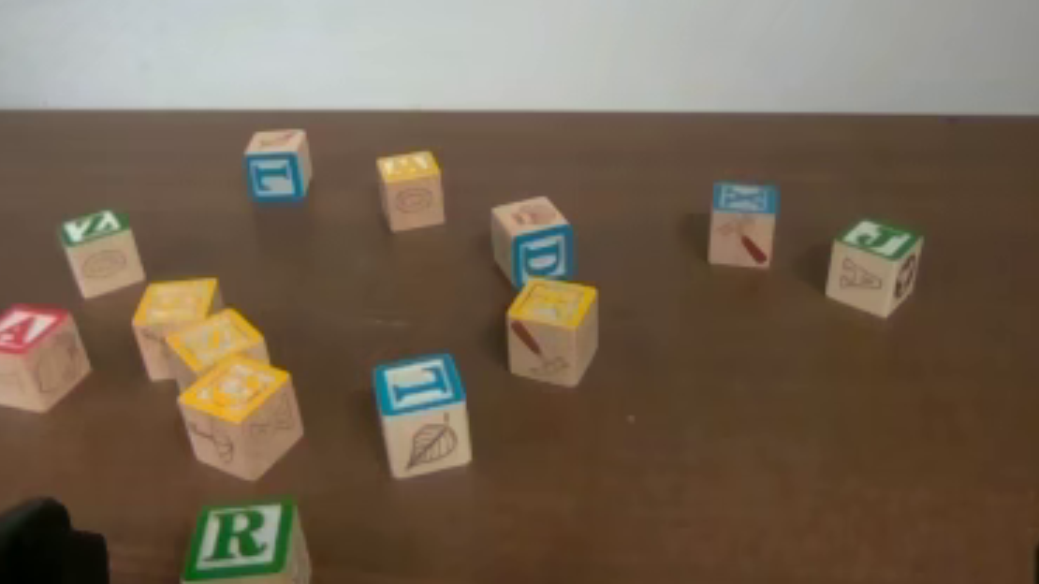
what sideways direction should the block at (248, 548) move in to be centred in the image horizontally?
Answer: right
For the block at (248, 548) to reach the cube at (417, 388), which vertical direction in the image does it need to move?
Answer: up
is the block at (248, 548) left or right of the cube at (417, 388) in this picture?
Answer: left
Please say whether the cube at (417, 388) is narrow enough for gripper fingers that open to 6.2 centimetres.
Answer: yep
